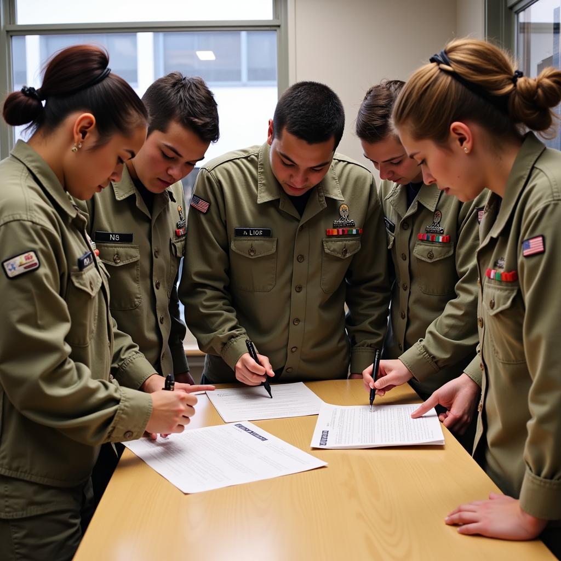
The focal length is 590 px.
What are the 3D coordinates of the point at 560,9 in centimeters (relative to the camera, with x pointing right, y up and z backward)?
(116, 112, -243)

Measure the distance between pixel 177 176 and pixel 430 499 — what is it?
1.10 m

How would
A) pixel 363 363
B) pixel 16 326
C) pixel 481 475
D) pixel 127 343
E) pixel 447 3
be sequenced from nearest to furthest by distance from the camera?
pixel 16 326 < pixel 481 475 < pixel 127 343 < pixel 363 363 < pixel 447 3

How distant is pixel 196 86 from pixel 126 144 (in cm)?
59

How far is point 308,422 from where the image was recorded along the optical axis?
150 centimetres

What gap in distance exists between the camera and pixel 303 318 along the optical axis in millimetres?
1846

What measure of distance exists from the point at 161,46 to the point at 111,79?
2.49 metres

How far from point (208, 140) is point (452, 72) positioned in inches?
32.5

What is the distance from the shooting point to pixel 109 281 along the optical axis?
168 centimetres

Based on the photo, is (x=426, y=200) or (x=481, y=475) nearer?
(x=481, y=475)

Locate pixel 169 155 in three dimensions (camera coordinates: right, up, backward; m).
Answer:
(-0.32, 0.36, -1.67)

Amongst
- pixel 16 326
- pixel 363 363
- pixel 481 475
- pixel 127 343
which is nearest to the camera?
pixel 16 326

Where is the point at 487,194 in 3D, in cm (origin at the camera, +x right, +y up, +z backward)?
(60, 25, -169)

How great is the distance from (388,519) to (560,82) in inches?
33.0

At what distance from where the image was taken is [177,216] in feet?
6.30

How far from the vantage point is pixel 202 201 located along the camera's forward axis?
6.05 feet

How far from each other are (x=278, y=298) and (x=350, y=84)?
1.95m

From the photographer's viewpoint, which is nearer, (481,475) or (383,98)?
(481,475)

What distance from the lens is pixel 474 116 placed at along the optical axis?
107 centimetres

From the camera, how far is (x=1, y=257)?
1000mm

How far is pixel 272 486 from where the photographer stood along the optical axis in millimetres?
1153

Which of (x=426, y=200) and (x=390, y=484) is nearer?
(x=390, y=484)

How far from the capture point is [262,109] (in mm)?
3551
